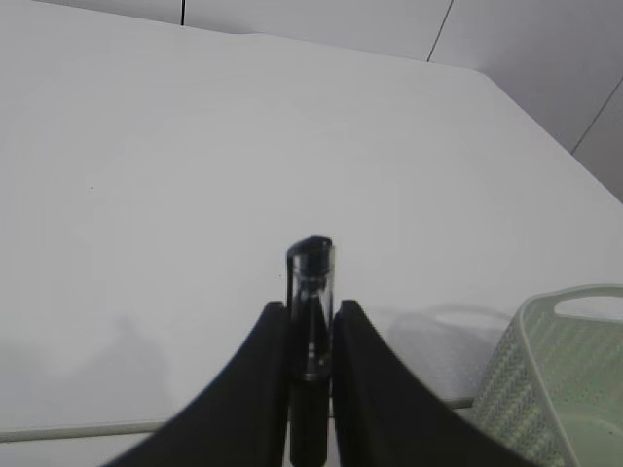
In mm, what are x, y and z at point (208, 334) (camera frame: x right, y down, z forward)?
(-65, 73, 296)

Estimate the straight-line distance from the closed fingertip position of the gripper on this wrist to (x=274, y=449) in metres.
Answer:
0.044

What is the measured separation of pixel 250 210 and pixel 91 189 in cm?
12.3

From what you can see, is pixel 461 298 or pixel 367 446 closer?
pixel 367 446

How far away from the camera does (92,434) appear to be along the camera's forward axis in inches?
9.38

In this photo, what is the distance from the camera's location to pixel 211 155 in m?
0.445

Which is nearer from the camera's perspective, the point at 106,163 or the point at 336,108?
the point at 106,163

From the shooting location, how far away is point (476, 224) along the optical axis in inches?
17.96

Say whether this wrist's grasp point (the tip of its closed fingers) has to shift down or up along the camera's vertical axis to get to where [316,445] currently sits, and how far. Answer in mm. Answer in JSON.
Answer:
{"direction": "down", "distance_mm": 30}

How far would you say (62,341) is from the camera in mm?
270

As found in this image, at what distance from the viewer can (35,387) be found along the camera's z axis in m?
0.248

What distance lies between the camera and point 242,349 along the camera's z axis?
9.2cm

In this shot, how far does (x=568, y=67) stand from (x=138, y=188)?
76.8 cm

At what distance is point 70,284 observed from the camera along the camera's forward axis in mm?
301

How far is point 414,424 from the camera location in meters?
0.068

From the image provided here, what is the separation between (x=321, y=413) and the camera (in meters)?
0.114

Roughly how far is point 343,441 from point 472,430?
0.129 feet

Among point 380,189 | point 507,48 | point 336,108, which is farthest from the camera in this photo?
point 507,48

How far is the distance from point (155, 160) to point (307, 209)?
0.140 metres

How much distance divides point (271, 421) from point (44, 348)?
24.2 cm

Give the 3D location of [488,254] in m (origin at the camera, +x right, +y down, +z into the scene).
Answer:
(0.154, 0.035, 0.424)

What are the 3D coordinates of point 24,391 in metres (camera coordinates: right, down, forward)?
(-0.147, 0.090, 0.245)

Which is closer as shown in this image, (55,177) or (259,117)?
(55,177)

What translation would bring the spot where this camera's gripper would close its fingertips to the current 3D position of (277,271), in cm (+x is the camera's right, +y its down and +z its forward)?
(-2.5, 1.6, 22.8)

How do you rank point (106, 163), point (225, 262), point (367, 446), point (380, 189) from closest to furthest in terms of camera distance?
point (367, 446) < point (225, 262) < point (106, 163) < point (380, 189)

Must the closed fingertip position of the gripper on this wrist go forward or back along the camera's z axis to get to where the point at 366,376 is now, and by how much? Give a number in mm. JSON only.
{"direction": "back", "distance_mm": 38}

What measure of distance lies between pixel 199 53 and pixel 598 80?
27.57 inches
